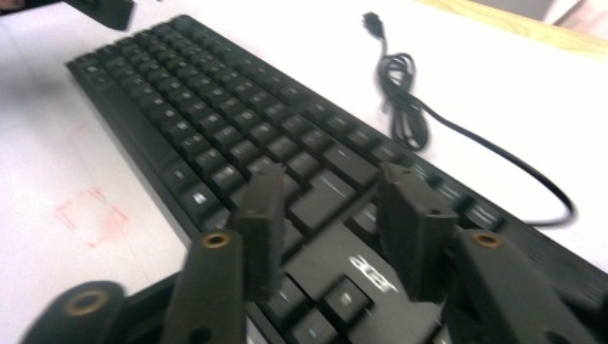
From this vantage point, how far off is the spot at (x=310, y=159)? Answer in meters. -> Approximately 0.18 meters.
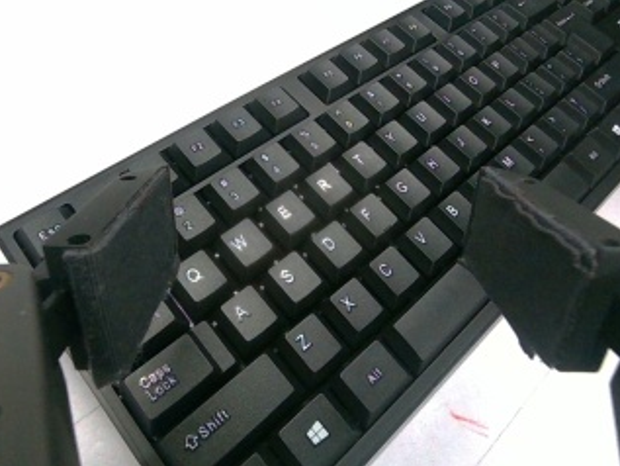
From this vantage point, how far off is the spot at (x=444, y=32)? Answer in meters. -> Approximately 0.21 meters.
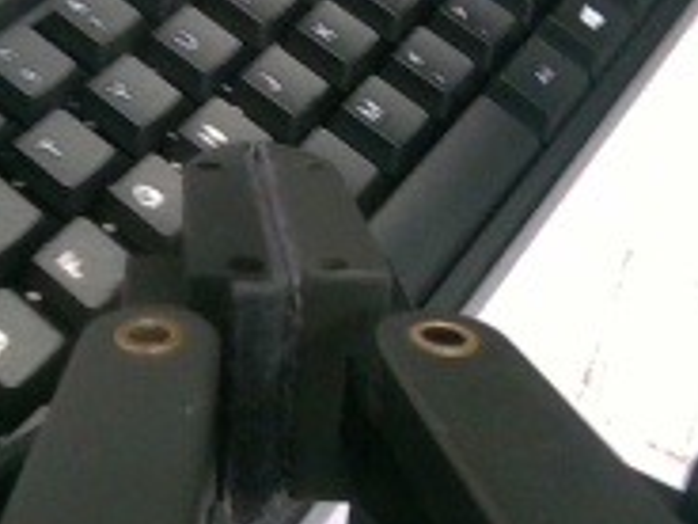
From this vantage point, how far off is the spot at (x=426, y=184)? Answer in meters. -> Approximately 0.16 meters.
